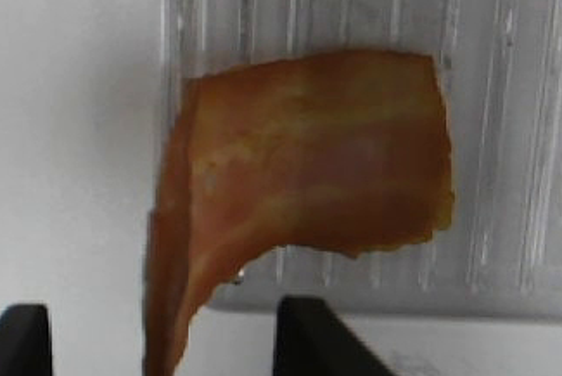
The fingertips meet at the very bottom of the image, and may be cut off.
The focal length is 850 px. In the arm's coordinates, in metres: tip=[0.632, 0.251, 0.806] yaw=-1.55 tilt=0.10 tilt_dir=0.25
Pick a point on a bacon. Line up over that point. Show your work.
Bacon: pixel (324, 149)
Going straight down, the gripper lands at: (159, 187)
Offset right in the picture: about 0.035 m
Offset up in the picture: about 0.011 m
Picture right, in the arm's axes = (cos(yaw), sin(yaw)) = (cos(-1.55), sin(-1.55)) = (0.021, -1.000)
Picture up, in the arm's axes = (-sin(yaw), cos(yaw)) = (1.000, 0.021)
Move = offset right * picture right + offset up * picture up = 0.035 * (0.021, -1.000) + 0.011 * (1.000, 0.021) = (0.012, -0.035) m
New position = tip + move = (0.632, 0.251) + (0.012, -0.035) = (0.644, 0.216) m
Distance to move = sqrt(0.012^2 + (-0.035)^2) = 0.037 m
Lined up before moving (within 0.02 m)? 0.037 >= 0.02, so no
